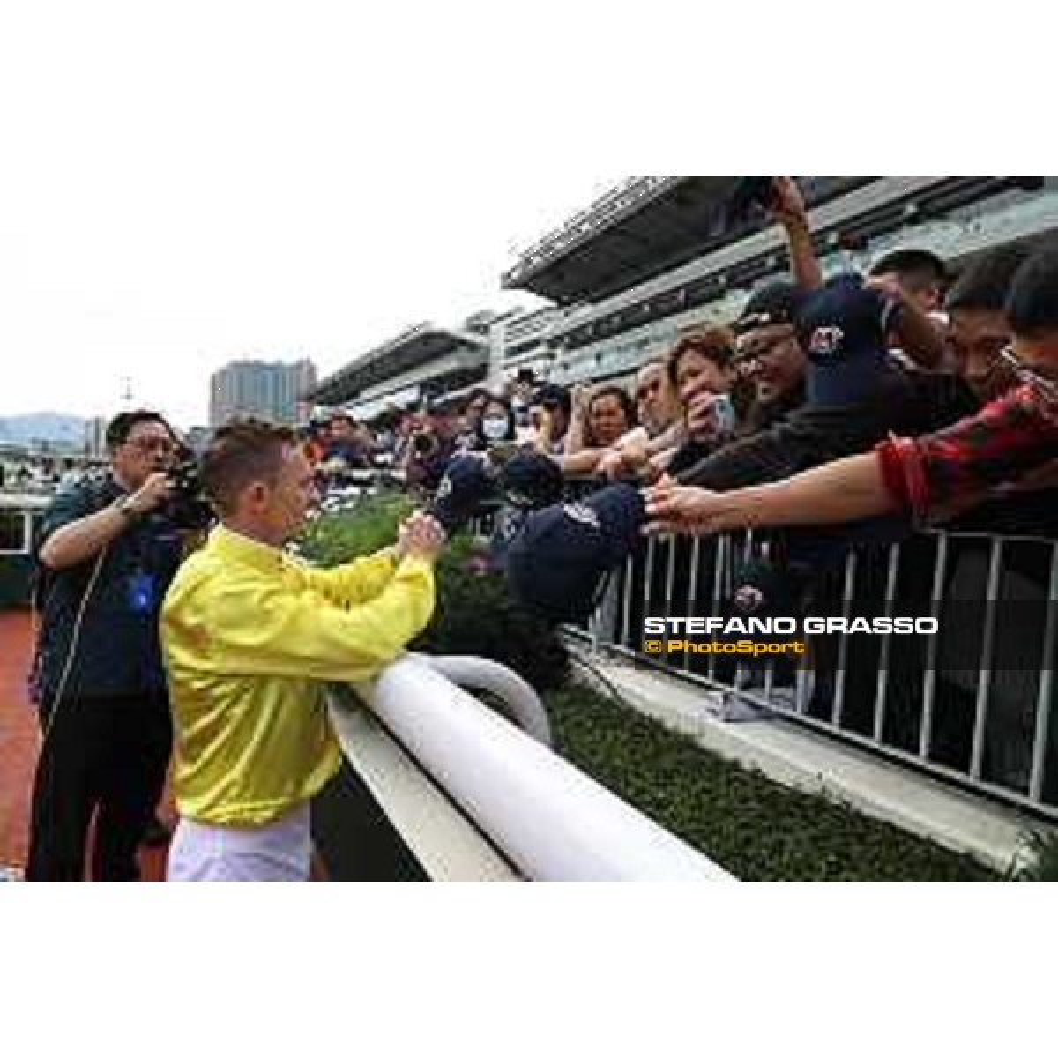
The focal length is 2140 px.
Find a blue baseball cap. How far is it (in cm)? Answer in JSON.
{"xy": [573, 552], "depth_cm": 344.2}
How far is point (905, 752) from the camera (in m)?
3.721
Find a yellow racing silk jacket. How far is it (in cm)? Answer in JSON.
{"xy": [274, 667], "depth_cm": 399.0}
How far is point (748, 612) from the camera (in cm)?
354.3
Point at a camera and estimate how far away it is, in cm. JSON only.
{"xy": [187, 496], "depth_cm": 424.3}
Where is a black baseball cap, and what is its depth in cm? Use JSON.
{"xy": [845, 341], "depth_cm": 342.8}
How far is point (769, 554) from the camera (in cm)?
350.9
